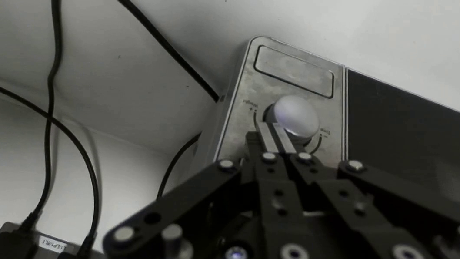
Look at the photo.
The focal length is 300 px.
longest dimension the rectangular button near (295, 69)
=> around 6 cm
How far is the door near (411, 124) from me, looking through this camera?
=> around 22 cm
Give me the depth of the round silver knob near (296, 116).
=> around 18 cm
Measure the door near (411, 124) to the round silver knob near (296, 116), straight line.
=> around 10 cm
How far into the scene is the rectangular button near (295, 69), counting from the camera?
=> around 22 cm
